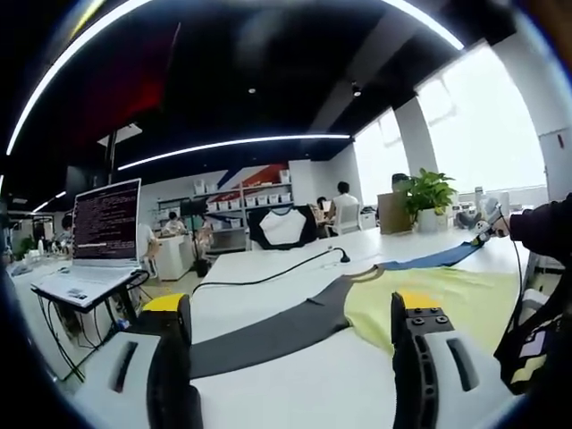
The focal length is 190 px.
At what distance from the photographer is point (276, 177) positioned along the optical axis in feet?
17.830

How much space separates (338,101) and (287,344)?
3452mm

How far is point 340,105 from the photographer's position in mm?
2969

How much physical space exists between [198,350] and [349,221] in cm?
290.1

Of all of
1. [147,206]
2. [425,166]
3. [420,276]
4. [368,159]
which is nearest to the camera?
[420,276]

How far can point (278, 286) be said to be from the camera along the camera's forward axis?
521 mm

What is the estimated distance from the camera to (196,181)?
16.287 feet

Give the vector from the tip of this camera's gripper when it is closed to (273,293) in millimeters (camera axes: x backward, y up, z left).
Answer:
(-347, -168, 49)

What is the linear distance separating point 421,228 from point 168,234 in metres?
4.432

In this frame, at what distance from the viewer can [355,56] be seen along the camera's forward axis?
5.459ft

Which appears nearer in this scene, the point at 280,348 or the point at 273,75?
the point at 280,348

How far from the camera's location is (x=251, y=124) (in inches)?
134.14

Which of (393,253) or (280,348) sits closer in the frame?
(280,348)

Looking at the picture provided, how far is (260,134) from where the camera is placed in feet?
12.796

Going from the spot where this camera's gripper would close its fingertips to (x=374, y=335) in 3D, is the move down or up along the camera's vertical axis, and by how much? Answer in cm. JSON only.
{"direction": "down", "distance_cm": 14.2}

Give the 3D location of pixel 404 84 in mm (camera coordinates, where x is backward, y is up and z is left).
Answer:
(-2080, 2049, -1797)

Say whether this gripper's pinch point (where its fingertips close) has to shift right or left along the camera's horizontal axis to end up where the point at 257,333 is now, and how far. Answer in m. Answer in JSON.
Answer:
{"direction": "left", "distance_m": 0.060}

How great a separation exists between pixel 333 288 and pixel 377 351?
24.8cm

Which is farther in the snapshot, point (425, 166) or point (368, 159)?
point (368, 159)

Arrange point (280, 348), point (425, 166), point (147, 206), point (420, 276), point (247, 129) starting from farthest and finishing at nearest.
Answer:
point (147, 206) → point (247, 129) → point (425, 166) → point (420, 276) → point (280, 348)

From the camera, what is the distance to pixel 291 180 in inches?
213.93

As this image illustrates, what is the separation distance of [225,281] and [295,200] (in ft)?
15.732

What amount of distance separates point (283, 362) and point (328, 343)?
0.077 m

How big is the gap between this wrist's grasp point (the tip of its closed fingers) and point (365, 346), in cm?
20.6

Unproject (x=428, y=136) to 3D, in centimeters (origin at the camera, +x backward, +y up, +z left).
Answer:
(-212.8, 115.7, -207.3)

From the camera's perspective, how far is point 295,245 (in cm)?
112.3

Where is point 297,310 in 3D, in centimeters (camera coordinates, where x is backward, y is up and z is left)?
(-36.4, -21.1, -1.0)
